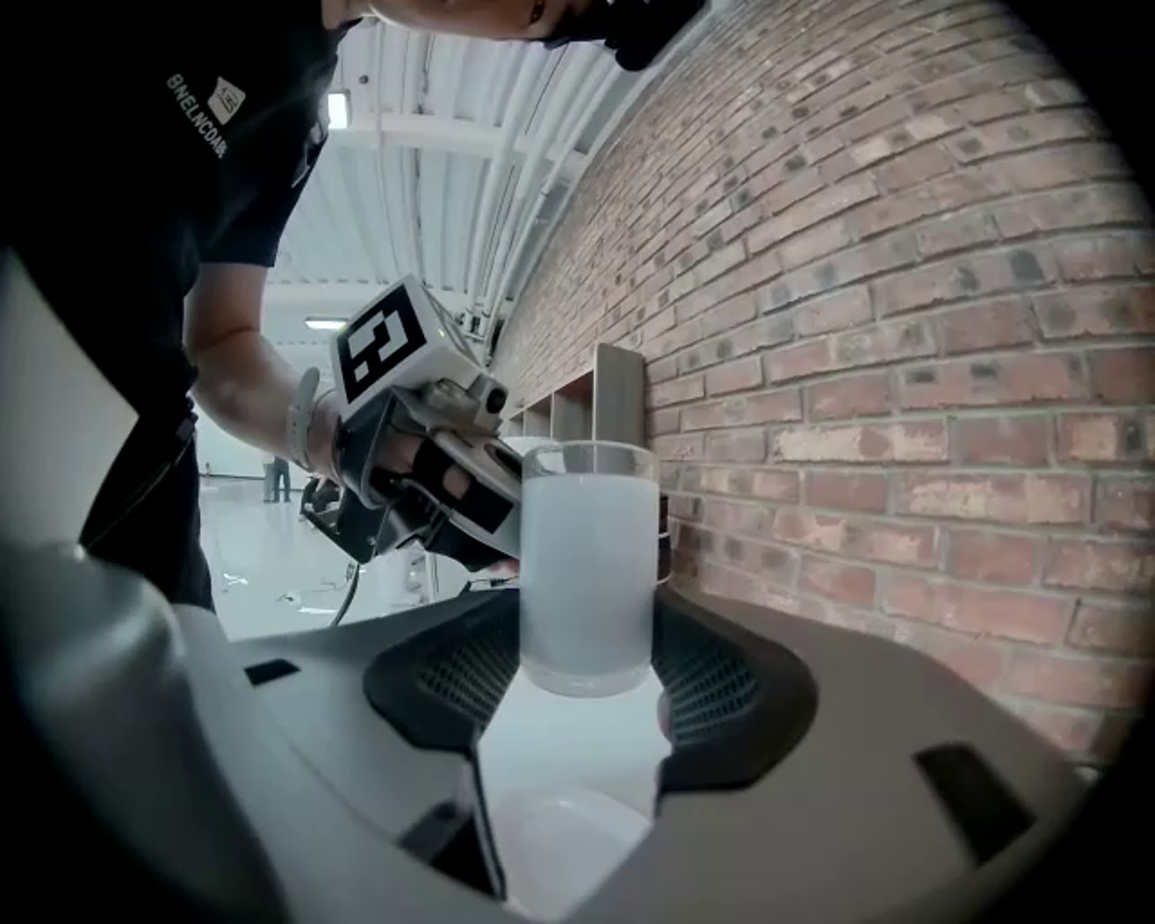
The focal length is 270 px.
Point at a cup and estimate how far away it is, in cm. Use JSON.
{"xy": [591, 563], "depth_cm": 8.2}
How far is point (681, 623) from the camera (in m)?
0.073
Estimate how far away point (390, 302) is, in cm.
11.8
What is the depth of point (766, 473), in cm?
37.3
